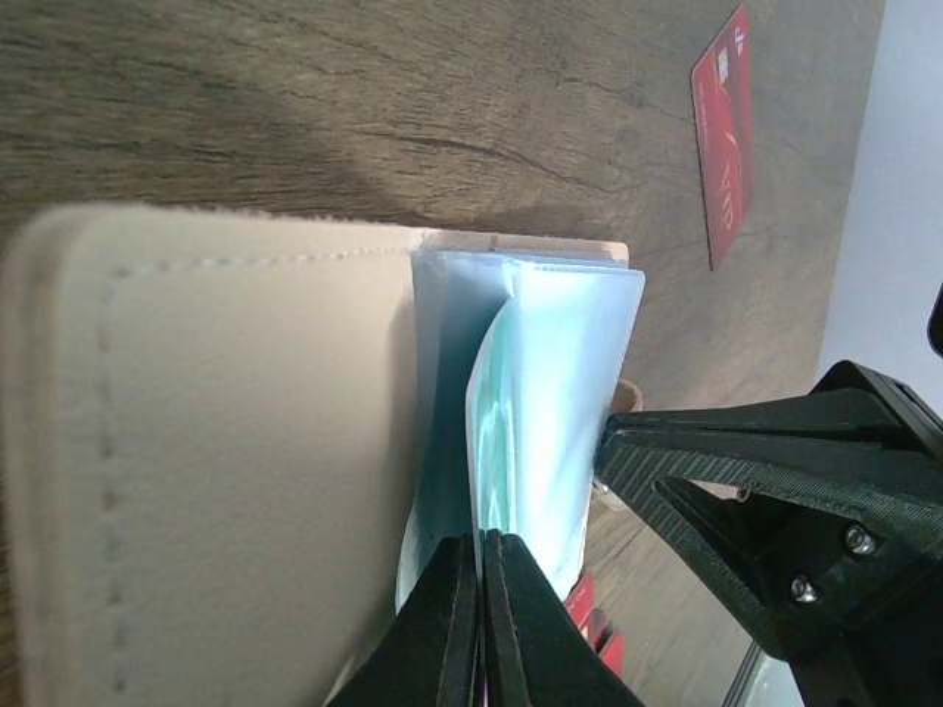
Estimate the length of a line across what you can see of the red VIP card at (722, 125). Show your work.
Actual span ≈ 8.7 cm
Endpoints: (719, 33), (727, 251)
Span in the image = sqrt((727 - 719)^2 + (251 - 33)^2) = 218 px
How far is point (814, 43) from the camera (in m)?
0.301
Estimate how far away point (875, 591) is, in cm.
13.8
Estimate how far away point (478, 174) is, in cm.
11.4
